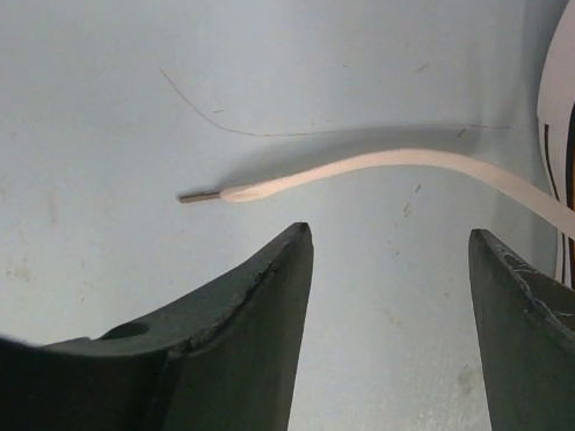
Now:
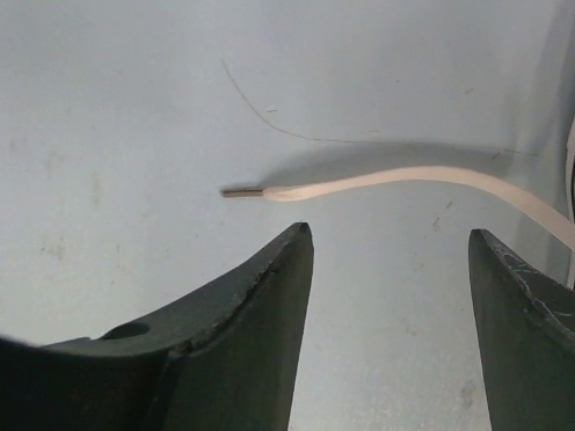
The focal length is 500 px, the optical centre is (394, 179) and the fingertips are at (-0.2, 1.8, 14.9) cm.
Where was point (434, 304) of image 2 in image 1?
[415, 291]
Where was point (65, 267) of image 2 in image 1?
[33, 288]
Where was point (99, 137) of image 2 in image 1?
[47, 156]
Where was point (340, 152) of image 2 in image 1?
[294, 145]
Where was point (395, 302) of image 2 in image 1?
[375, 293]
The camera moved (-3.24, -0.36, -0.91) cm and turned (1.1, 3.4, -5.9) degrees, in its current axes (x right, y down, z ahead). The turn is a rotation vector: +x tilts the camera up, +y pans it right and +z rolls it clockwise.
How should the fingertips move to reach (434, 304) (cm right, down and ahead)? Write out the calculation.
Match in image 1: (415, 291)
Lens distortion: small
Without the rotation = (415, 291) rotated by (-1.1, -3.4, 5.9) degrees = (373, 301)
Shift in x = 373 - 434 = -61 px
Pixels from centre = 373 - 394 = -21 px
Depth = (focal length * move right - pixels from centre * move ahead) / shift = (500 * (-3.24) - (-21) * (-0.91)) / (-61) = (-1620 - 19.11) / (-61) = -1639.11 / (-61) = 26.9 cm
Right of the camera = (x - centre x) * depth / focal length = (434 - 394) * 26.9 / 500 = 2.2 cm
Down from the camera = (y - centre y) * depth / focal length = (304 - 179) * 26.9 / 500 = 6.7 cm
From the fingertips = (right, down, depth) - fingertips = (2.2, 6.7, 26.9) - (-0.2, 1.8, 14.9) = (2.4, 4.9, 12.0) cm
Between the fingers? no
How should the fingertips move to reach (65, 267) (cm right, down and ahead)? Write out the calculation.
Match in image 1: (33, 288)
Lens distortion: small
Without the rotation = (33, 288) rotated by (-1.1, -3.4, 5.9) degrees = (-26, 262)
Shift in x = -26 - 65 = -91 px
Pixels from centre = -26 - 394 = -420 px
Depth = (focal length * move right - pixels from centre * move ahead) / shift = (500 * (-3.24) - (-420) * (-0.91)) / (-91) = (-1620 - 382.2) / (-91) = -2002.2 / (-91) = 22.0 cm
Right of the camera = (x - centre x) * depth / focal length = (65 - 394) * 22.0 / 500 = -14.5 cm
Down from the camera = (y - centre y) * depth / focal length = (267 - 179) * 22.0 / 500 = 3.9 cm
From the fingertips = (right, down, depth) - fingertips = (-14.5, 3.9, 22.0) - (-0.2, 1.8, 14.9) = (-14.3, 2.1, 7.1) cm
Between the fingers? no
